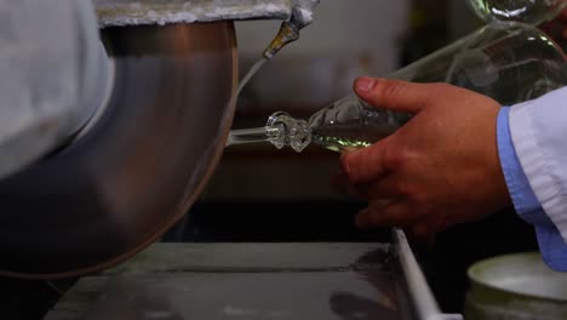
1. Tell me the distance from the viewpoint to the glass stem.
684 mm.
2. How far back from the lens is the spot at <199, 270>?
722 mm.
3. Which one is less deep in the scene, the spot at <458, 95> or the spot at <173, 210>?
The spot at <173, 210>.
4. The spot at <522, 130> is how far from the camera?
681 mm.
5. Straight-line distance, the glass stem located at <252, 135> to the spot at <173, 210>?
118 mm.
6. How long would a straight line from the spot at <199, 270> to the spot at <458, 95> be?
205 mm.
